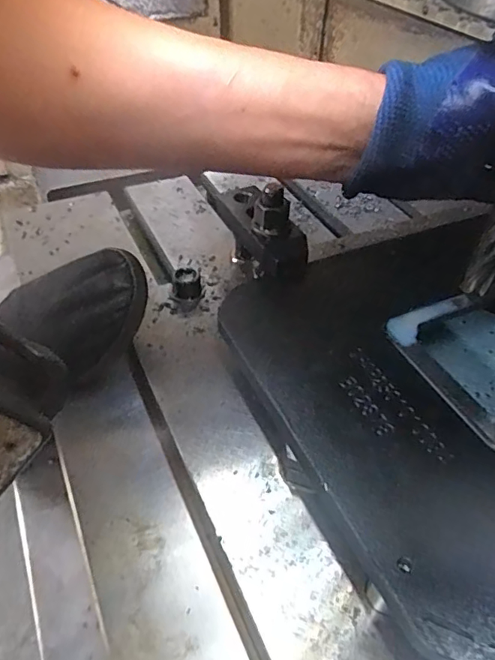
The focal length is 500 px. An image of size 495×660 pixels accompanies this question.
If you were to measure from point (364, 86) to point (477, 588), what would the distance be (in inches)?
9.76

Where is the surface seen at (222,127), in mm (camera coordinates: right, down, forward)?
(-13, -104, 255)

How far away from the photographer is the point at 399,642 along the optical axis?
0.240 metres

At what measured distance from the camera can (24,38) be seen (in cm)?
22.3

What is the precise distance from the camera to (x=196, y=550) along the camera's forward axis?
0.975ft

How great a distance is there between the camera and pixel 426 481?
10.22 inches

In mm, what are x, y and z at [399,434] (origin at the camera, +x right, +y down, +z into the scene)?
(85, 59, 279)

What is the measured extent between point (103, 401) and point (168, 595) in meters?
0.146

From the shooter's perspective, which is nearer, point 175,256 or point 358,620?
point 358,620

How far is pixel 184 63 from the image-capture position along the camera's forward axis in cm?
24.5

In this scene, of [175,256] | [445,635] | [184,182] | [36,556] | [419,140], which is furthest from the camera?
[184,182]

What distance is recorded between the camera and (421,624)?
0.211 meters

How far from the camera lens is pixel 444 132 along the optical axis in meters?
0.249

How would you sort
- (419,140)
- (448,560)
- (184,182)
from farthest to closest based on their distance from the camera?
1. (184,182)
2. (419,140)
3. (448,560)

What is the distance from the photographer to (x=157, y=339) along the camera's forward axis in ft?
1.235

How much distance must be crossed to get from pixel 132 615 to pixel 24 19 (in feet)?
0.984

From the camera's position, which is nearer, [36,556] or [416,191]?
[416,191]

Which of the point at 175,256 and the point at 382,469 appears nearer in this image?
the point at 382,469

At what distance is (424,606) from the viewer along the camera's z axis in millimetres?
217

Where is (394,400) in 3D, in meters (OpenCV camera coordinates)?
(0.087, 0.042, 0.295)

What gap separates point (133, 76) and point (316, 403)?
19.7 centimetres

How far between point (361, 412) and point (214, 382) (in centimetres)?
11.0

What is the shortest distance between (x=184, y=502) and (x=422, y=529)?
14.8cm
